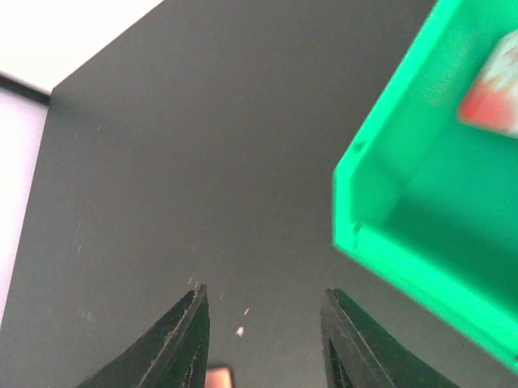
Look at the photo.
Q1. In this image, is the green plastic bin at 425,205 less than 3 in from the tips of the fingers? Yes or no?
A1. No.

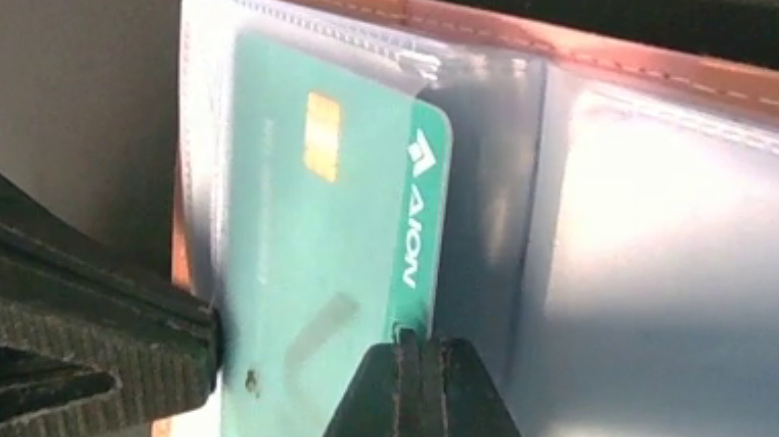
Q2. In this image, is the teal card at 338,166 less than 3 in from the tips of the fingers? Yes or no?
A2. Yes.

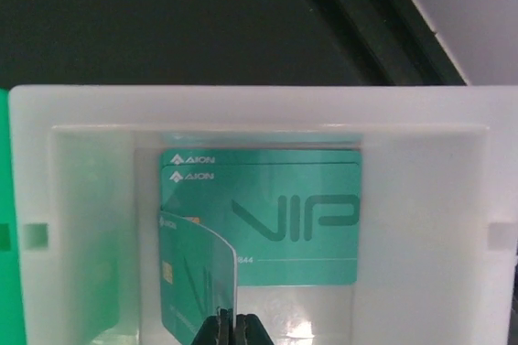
Q3. In this image, is the teal card at 189,292 less than 2.9 in from the tips of the fingers? Yes or no?
A3. Yes.

